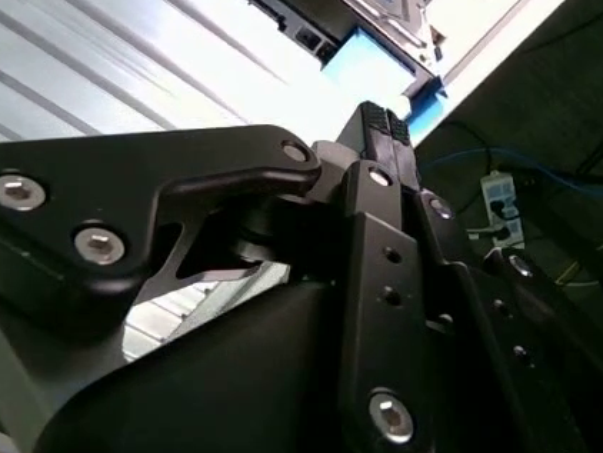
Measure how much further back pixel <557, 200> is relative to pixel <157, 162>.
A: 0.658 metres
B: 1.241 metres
B
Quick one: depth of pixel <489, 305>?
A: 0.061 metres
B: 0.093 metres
B
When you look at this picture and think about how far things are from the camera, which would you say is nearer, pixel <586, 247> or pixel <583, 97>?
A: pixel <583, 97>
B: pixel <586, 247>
A
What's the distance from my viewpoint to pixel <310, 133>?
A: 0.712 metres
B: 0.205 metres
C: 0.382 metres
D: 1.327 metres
C
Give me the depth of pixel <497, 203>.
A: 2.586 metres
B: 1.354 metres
B
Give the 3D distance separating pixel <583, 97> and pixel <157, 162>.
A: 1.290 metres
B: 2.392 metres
A
